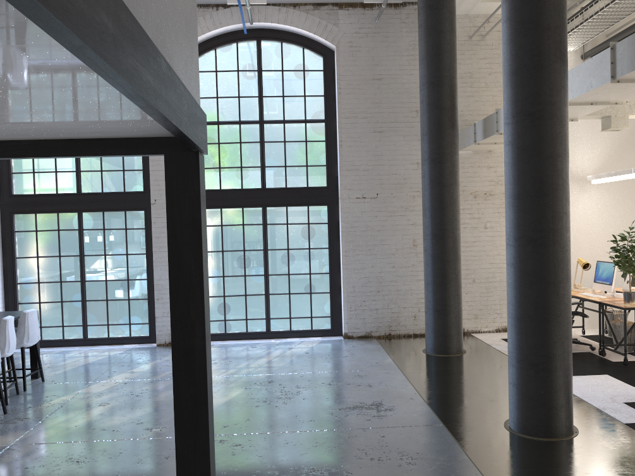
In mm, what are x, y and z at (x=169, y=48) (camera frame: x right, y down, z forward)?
(-531, -681, 2020)

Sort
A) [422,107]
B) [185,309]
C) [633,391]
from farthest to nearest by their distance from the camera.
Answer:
[422,107]
[633,391]
[185,309]

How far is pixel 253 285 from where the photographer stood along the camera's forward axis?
9350mm

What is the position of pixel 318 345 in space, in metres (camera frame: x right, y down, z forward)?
(0.02, 1.67, 8.72)

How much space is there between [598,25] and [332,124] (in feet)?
13.6

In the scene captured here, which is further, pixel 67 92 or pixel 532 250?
pixel 532 250

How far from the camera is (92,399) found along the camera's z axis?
20.3 ft

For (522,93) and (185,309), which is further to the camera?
(522,93)

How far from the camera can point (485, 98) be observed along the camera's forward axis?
917cm

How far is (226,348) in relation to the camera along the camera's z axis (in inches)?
342

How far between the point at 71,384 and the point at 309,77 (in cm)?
588

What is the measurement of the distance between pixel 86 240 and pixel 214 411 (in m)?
4.83

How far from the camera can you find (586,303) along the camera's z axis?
9.32m

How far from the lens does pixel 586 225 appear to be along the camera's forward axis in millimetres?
9293

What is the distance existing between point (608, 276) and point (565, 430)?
12.6ft

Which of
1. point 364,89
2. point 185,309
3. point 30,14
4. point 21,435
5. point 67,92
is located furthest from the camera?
point 364,89

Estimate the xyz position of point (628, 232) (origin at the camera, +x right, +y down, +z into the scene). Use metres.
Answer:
(3.92, -0.07, 7.07)

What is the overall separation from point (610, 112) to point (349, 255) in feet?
13.8

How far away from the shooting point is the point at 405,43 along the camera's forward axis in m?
9.09

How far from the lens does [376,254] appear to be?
913cm

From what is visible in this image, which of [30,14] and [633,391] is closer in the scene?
[30,14]

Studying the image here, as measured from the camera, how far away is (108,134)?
2.56 m

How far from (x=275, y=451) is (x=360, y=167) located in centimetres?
545
